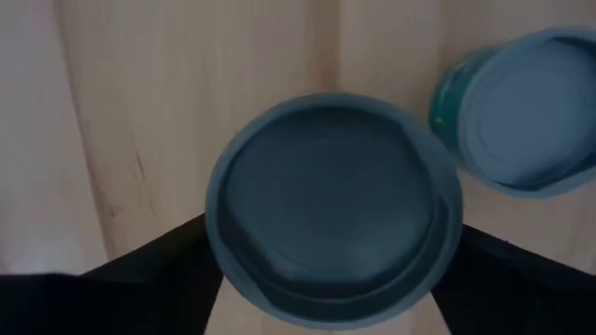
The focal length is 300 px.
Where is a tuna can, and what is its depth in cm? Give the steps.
Location: (521, 111)
Edges: (512, 41), (512, 194)
Size in pixels = 194 − 41 = 153 px
Physical size ≈ 6.2 cm
Depth = focal length × physical size ÷ size in pixels = 300 × 6.2 ÷ 153 = 12.2 cm
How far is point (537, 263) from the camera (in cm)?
6.6
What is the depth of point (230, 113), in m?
0.159
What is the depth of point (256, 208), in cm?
9.0
